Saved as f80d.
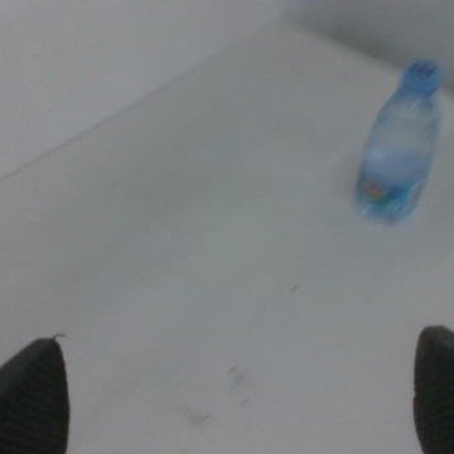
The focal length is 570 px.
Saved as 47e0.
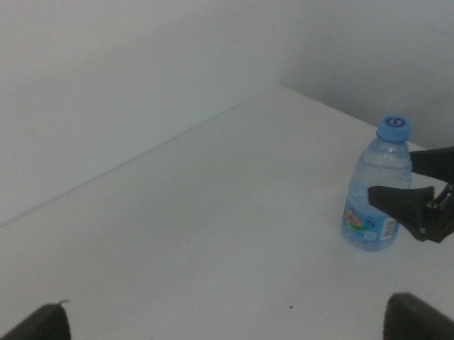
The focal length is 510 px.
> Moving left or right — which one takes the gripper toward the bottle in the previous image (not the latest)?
right
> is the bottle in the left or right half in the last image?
right
